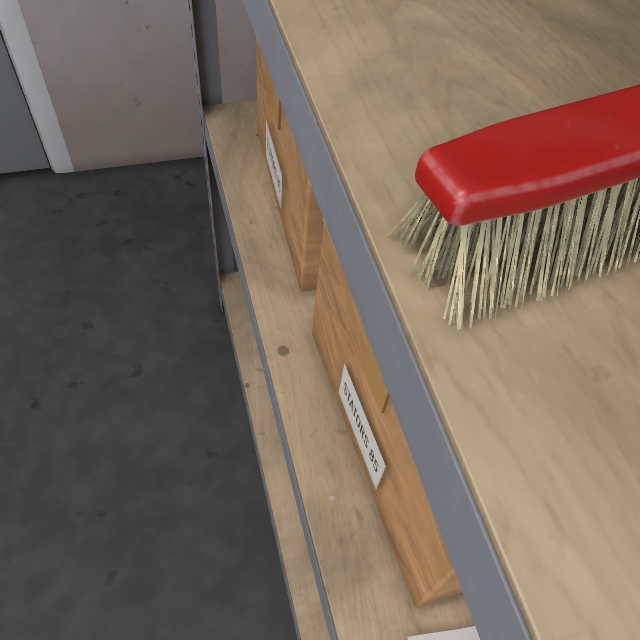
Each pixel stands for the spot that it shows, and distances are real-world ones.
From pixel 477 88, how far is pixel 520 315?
0.488 ft

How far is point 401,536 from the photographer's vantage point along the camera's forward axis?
1.821ft

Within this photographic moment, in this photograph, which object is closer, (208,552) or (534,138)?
(534,138)

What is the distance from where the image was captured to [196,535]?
3.615 ft

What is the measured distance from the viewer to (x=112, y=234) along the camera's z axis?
4.919 ft

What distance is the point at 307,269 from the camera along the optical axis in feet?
2.42

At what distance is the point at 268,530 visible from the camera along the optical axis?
1116mm

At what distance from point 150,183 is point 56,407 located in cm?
66.3

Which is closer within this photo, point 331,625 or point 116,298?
point 331,625

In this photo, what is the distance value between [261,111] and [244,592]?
0.79 metres

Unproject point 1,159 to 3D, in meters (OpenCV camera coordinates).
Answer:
(-0.805, -0.406, 1.549)

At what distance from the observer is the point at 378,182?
27.7cm

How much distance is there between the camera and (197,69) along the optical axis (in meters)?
0.89

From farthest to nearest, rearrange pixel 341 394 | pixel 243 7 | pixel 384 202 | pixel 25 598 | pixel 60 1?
pixel 243 7
pixel 60 1
pixel 25 598
pixel 341 394
pixel 384 202

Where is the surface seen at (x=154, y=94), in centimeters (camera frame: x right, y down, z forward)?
(-40.5, -55.1, 149.7)

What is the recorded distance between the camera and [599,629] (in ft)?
0.57

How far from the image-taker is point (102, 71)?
4.645ft

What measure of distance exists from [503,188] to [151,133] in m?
1.54

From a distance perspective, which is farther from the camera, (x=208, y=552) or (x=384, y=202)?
(x=208, y=552)

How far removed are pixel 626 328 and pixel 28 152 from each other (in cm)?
162.7

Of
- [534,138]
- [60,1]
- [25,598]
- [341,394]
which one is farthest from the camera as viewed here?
[60,1]

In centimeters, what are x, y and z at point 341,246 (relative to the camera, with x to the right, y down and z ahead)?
(1.0, -3.5, 29.5)

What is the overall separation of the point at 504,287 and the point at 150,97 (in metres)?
1.46
